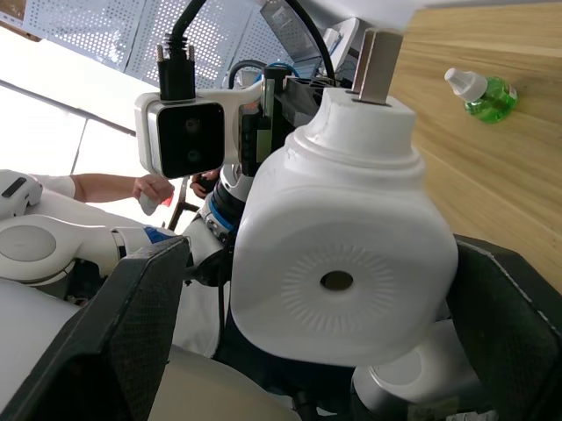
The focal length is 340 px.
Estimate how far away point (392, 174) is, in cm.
7.9
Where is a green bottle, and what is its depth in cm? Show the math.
Location: (490, 98)
Edges: (446, 72), (511, 111)
Size in pixels = √((511 − 446)² + (111 − 72)²) = 76 px
Physical size ≈ 8.1 cm
Distance from the camera = focal length × physical size / size in pixels = 340 × 8.1 / 76 = 36.2 cm
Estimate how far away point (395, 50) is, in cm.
7.8
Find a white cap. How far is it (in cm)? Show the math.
Location: (469, 85)
Edges: (445, 74), (483, 93)
Size in pixels = √((483 − 445)² + (93 − 74)²) = 42 px
Physical size ≈ 4.4 cm
Distance from the camera = focal length × physical size / size in pixels = 340 × 4.4 / 42 = 35.6 cm
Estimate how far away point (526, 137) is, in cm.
33.3
